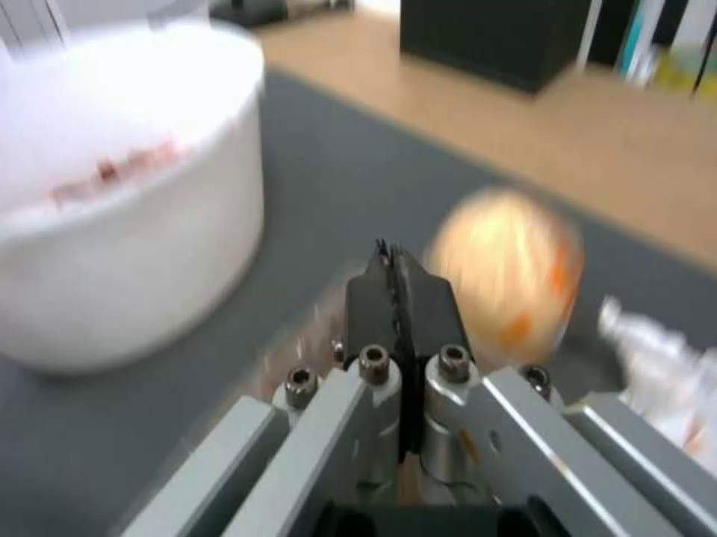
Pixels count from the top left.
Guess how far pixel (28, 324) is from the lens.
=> around 17.2 centimetres
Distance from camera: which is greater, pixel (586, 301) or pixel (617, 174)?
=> pixel (617, 174)
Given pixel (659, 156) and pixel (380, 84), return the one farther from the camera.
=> pixel (380, 84)
